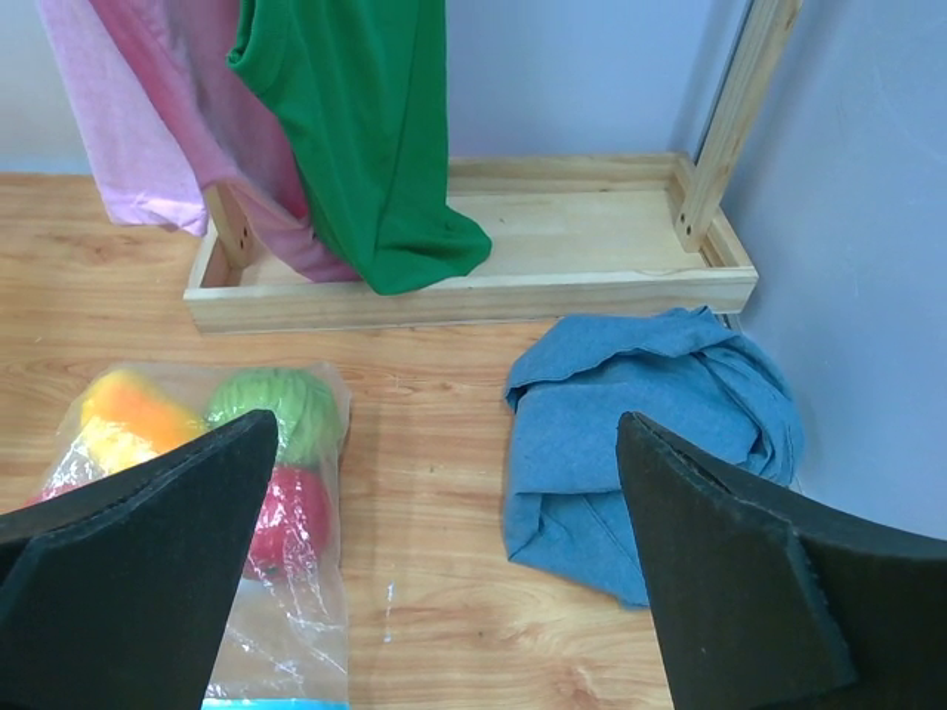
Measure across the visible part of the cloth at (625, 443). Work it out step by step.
Physical size ≈ 24.9 cm
Edge pixels: (506, 545), (747, 340)
Apparent size = √((747 − 506)² + (545 − 340)²) = 316 px
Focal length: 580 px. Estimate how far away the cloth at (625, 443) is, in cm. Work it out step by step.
Depth = focal length × physical size ÷ apparent size = 580 × 24.9 ÷ 316 = 45.7 cm
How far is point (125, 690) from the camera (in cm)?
8.5
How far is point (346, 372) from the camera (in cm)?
55.3
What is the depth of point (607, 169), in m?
0.737
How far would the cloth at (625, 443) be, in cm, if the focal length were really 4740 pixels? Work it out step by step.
Depth = focal length × physical size ÷ apparent size = 4740 × 24.9 ÷ 316 = 373.5 cm
